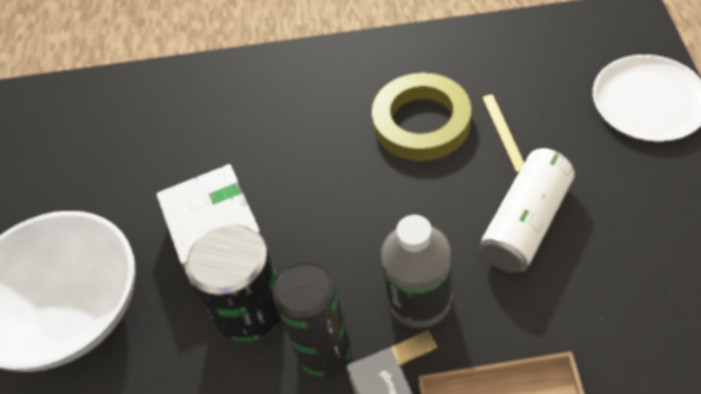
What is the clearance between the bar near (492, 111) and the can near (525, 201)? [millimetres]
~11 mm

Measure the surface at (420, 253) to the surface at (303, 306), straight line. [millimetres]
~116 mm

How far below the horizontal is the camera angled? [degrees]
~55°

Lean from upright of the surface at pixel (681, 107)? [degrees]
~90°

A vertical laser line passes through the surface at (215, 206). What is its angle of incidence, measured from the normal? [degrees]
~0°

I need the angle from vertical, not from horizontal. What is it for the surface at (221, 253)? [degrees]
~90°

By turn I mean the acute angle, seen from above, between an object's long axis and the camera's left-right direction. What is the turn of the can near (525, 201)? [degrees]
~59°

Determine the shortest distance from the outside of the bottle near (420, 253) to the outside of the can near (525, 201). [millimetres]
~44 mm

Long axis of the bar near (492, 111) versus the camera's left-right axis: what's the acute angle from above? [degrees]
~77°

